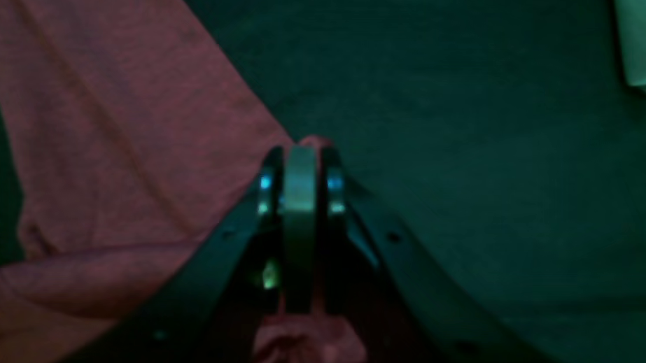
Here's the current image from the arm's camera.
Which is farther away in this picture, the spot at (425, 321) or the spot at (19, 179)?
The spot at (19, 179).

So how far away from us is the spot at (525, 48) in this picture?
218 mm.

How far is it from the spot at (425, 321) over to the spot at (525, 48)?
207 mm.

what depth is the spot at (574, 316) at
208 mm.

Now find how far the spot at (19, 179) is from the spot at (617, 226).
321 mm.

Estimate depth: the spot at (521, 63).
217 mm.

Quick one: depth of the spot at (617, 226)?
214 mm.

